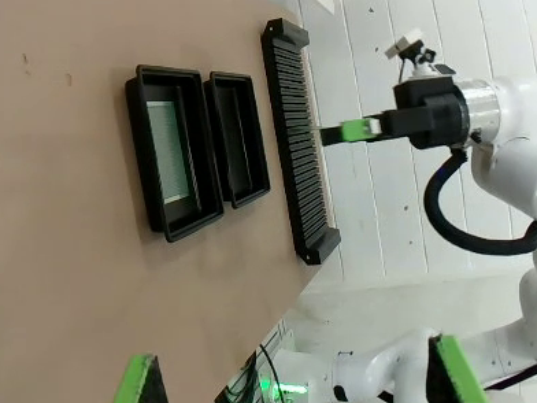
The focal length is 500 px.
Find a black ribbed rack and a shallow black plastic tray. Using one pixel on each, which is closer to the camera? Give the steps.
Black ribbed rack: at (315, 240), depth ≈ 101.4 cm
Shallow black plastic tray: at (171, 89), depth ≈ 58.6 cm
Depths: 58.6 < 101.4
Closer to the camera: shallow black plastic tray
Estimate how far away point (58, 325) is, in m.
0.373
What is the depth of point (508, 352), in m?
0.846
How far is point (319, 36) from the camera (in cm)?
208.6
